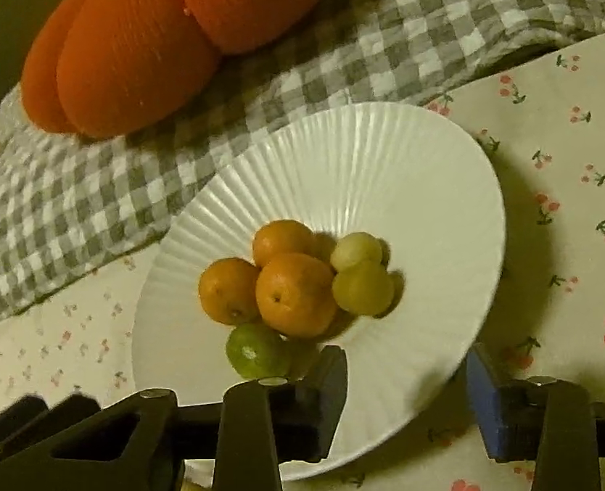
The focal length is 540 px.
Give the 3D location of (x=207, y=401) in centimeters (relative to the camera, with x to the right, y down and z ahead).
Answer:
(-4.9, 7.7, 26.0)

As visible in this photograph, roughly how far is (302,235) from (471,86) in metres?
0.126

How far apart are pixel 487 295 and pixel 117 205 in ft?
1.008

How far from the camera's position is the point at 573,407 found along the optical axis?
81 millimetres

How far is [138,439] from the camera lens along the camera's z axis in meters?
0.078

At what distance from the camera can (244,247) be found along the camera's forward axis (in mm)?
323

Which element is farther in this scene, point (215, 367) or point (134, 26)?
point (134, 26)

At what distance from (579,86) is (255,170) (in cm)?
19.8

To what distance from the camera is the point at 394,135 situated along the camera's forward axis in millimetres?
284

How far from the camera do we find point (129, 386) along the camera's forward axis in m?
0.335

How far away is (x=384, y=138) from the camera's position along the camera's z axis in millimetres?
288

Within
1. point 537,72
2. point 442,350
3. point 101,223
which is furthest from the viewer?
point 101,223

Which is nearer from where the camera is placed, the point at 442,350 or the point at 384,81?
the point at 442,350

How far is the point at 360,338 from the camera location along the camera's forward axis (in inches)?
10.14

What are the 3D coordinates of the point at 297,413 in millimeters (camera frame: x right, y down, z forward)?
(-2, 32, 101)

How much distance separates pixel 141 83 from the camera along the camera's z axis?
34.1 centimetres

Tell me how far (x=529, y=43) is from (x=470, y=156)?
3.67 inches

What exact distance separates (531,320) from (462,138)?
0.092 meters

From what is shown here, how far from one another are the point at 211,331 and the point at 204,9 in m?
0.199

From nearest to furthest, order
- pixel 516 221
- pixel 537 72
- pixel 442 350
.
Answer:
pixel 442 350 → pixel 516 221 → pixel 537 72

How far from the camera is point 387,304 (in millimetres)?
250

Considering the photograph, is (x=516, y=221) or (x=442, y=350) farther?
(x=516, y=221)

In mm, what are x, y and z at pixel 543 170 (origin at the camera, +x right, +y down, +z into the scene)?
(123, -39, 257)
